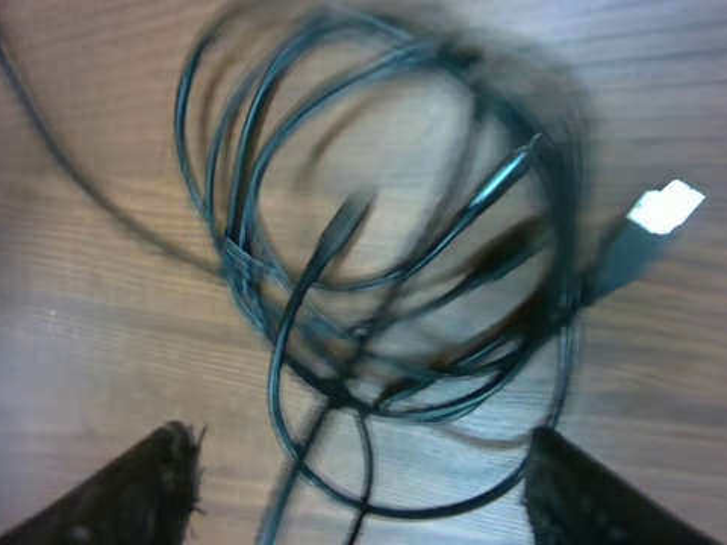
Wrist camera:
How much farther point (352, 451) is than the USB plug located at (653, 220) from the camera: eight centimetres.
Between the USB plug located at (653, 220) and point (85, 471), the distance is thirty-seven centimetres.
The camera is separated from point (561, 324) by twenty centimetres.
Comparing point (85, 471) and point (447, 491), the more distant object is point (85, 471).
